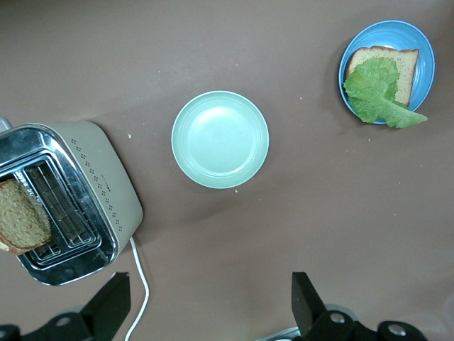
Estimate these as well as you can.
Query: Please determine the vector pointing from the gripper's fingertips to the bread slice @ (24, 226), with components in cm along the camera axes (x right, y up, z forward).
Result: [-29.1, -1.6, 23.6]
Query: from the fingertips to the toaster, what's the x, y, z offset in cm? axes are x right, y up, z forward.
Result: [-22.7, 7.4, 23.5]
